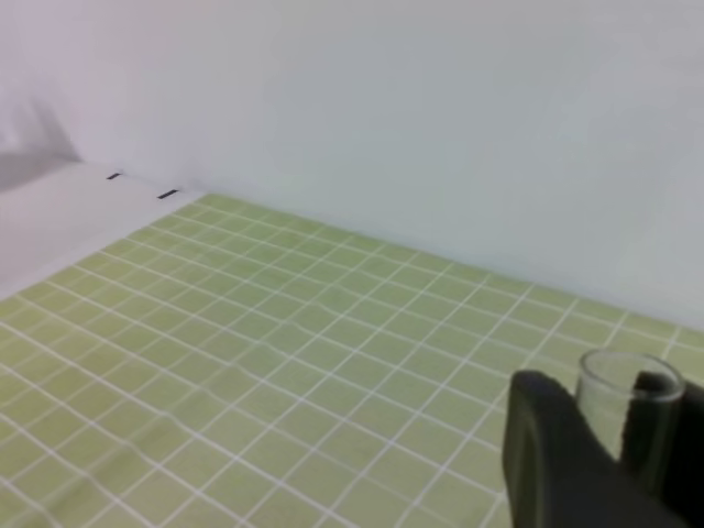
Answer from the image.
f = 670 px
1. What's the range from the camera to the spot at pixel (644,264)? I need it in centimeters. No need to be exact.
The spot at pixel (644,264) sits about 62 cm away.
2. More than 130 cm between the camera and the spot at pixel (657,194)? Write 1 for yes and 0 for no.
0
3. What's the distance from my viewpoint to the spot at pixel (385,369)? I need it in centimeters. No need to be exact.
Close to 60 cm.
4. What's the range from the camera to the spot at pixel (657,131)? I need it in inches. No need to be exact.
That's 22 in.
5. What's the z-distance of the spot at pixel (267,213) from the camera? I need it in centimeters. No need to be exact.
It's about 89 cm away.
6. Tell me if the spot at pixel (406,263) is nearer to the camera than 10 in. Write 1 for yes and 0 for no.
0
